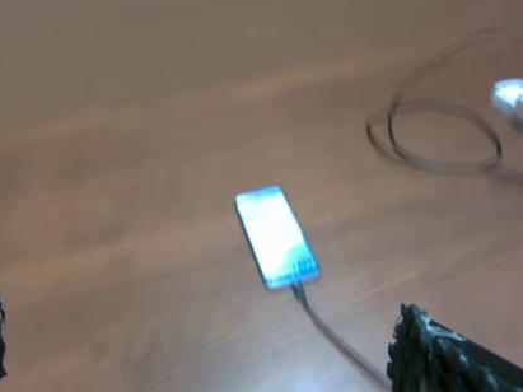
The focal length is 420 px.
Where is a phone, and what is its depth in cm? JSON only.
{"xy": [281, 248], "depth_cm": 57.3}
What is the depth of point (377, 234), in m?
0.58
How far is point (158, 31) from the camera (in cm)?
81.0
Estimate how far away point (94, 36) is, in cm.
79.1
